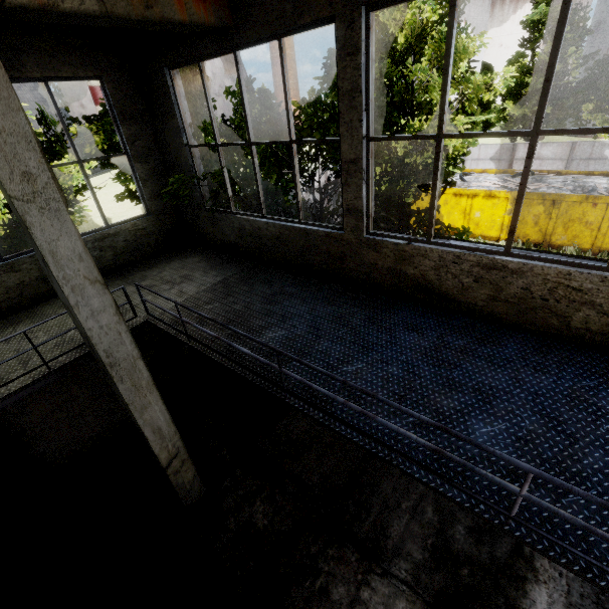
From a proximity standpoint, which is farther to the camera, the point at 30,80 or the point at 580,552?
the point at 30,80

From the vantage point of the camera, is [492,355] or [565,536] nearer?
[565,536]

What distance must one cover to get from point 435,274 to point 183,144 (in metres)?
5.54

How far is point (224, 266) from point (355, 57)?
14.1 feet

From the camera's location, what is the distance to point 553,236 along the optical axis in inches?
595

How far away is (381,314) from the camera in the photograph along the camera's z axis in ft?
15.4

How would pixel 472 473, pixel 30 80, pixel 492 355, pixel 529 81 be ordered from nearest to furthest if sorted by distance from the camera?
pixel 472 473 < pixel 492 355 < pixel 30 80 < pixel 529 81

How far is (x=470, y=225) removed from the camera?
17119mm

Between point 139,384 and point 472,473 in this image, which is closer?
point 472,473

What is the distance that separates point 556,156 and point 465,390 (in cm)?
2289

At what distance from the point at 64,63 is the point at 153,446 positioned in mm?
6719

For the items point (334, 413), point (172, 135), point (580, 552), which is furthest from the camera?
point (172, 135)

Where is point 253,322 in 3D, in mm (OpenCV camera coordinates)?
(-769, 261, 4857)

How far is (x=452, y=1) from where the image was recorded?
10.0 ft

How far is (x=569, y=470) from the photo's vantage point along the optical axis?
2.60 meters

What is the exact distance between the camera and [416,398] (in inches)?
132

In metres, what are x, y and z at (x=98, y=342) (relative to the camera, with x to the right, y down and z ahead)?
(-2.73, 0.50, 4.26)

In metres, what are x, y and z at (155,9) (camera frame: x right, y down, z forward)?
(-1.77, -3.49, 3.75)

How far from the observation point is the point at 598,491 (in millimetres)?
2449

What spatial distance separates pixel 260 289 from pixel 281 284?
0.39 m

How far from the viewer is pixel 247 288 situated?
5.77 metres

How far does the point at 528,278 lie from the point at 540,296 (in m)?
0.26

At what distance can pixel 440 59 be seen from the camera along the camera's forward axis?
946cm
